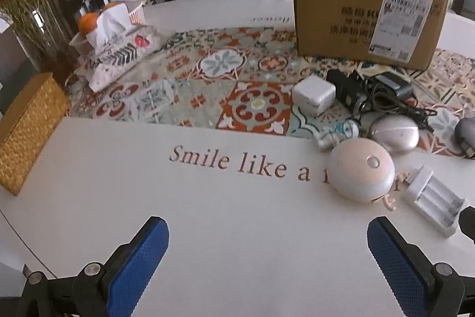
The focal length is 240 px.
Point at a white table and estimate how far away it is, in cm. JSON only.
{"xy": [231, 217], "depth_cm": 23.6}
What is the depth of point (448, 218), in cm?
19.4
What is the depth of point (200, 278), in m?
0.202
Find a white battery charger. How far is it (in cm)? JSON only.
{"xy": [435, 200], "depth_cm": 21.3}
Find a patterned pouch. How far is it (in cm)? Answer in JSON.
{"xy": [121, 56], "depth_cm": 40.5}
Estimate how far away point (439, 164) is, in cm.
24.1
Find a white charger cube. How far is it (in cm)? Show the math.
Pixel: (314, 98)
Edge pixels: (298, 82), (329, 108)
Size in the image = √((329 − 298)² + (108 − 82)²) = 40 px
Real size ≈ 5.1 cm
Distance from the camera = focal length × real size / size in the image = 240 × 5.1 / 40 = 30.6 cm
